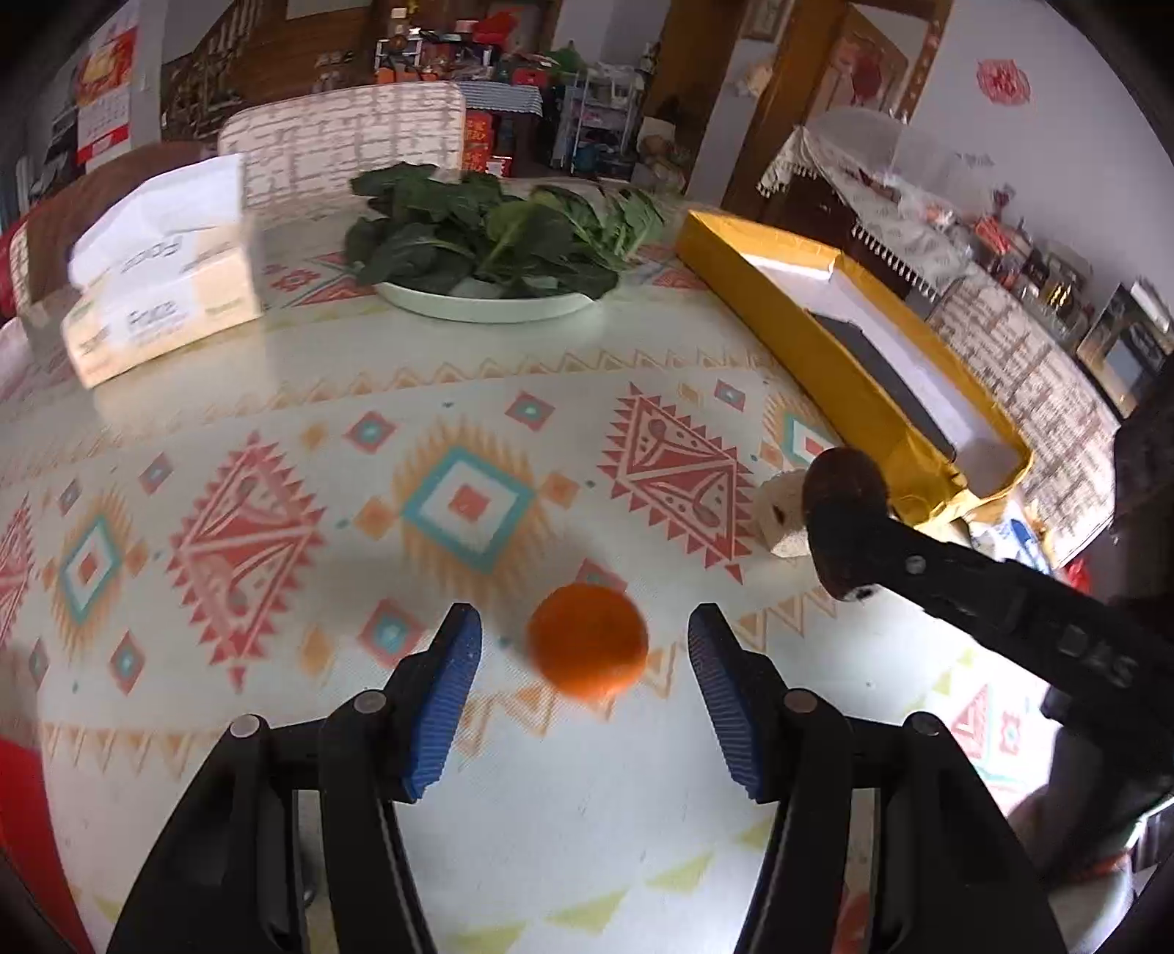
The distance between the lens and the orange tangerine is 11.4 centimeters.
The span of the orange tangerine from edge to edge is 3.3 centimeters.
